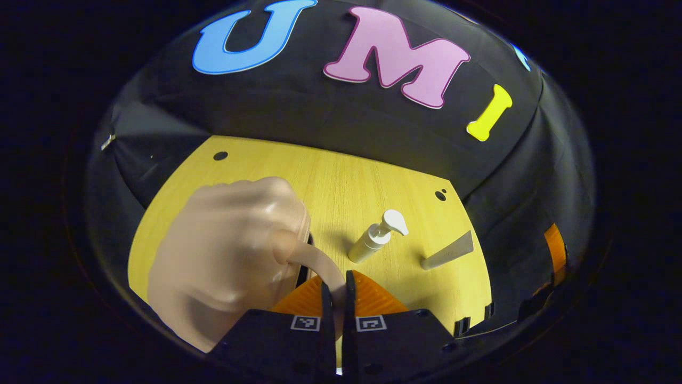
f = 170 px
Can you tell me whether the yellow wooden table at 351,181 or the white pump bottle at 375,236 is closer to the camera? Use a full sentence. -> Of the two, the yellow wooden table at 351,181 and the white pump bottle at 375,236, the one nearest the camera is the white pump bottle.
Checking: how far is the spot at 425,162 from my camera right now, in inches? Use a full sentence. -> Measured from the camera, the spot at 425,162 is 24.7 inches away.
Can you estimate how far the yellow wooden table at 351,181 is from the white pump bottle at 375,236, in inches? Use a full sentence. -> The Euclidean distance from the white pump bottle at 375,236 to the yellow wooden table at 351,181 measures 11.6 inches.
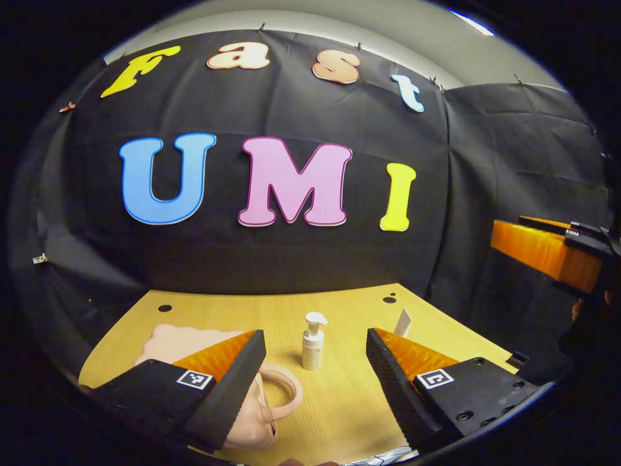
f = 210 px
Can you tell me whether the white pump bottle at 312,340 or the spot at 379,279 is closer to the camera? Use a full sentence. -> Of the two, the white pump bottle at 312,340 and the spot at 379,279, the one nearest the camera is the white pump bottle at 312,340.
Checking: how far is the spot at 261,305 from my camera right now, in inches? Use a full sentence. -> Measured from the camera, the spot at 261,305 is 26.5 inches away.
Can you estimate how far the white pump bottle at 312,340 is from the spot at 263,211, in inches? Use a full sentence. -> The Euclidean distance from the spot at 263,211 to the white pump bottle at 312,340 measures 17.7 inches.
